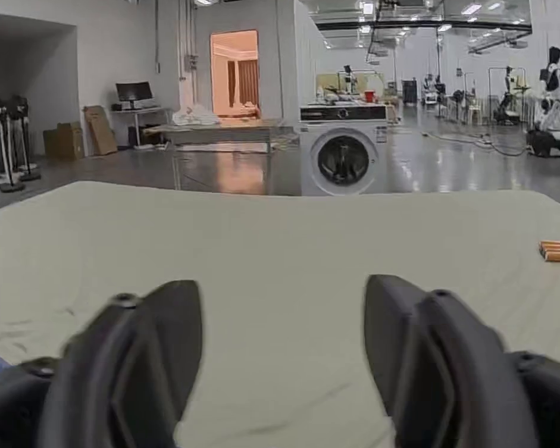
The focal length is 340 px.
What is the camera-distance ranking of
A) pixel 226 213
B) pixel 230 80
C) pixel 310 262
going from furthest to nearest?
pixel 230 80 > pixel 226 213 > pixel 310 262

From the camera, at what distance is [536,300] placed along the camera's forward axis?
0.519 m

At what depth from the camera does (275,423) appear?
391 millimetres

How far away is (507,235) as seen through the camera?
2.558 feet

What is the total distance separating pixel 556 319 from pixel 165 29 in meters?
7.644

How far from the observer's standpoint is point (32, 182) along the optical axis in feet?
12.111

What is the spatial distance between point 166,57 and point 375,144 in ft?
19.542

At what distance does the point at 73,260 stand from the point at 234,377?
1.804 ft

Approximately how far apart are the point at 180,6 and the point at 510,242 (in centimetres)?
744.3

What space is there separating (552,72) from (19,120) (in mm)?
7886

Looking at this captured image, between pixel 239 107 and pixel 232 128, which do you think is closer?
pixel 232 128

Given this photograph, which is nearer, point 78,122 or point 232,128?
point 232,128

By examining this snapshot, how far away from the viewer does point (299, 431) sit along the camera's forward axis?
0.378 m

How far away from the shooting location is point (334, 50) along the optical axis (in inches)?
318.41

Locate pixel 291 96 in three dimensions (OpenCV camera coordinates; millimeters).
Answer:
(252, -2698, 6843)

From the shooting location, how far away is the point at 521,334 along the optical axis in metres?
0.458

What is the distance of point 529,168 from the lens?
341.6cm

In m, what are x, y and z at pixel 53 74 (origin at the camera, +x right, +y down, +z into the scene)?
(-4.201, -2.442, 4.858)

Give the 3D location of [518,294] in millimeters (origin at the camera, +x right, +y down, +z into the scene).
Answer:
(452, 165, 554)

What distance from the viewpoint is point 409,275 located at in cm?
68.8

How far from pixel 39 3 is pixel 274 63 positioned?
4.844 meters

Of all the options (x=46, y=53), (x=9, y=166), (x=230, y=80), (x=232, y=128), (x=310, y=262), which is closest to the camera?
(x=310, y=262)
